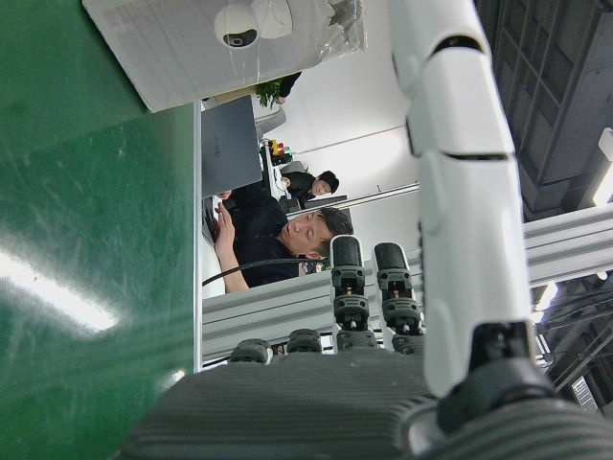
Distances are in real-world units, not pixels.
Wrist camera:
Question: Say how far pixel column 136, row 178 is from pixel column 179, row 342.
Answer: 10.8 cm

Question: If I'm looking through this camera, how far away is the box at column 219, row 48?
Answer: 28.2 cm

